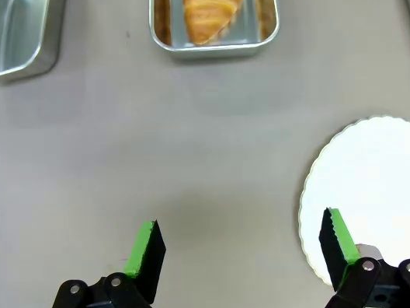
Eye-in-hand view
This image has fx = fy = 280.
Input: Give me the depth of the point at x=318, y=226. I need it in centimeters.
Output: Approx. 29.5 centimeters
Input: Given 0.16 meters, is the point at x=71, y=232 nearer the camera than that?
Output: Nope
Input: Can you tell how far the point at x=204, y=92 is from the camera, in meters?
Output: Approx. 0.309 meters
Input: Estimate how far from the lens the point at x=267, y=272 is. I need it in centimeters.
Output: Approx. 31.0 centimeters
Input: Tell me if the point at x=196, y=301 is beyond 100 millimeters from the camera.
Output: Yep
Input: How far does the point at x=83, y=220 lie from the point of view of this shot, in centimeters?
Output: Approx. 31.8 centimeters
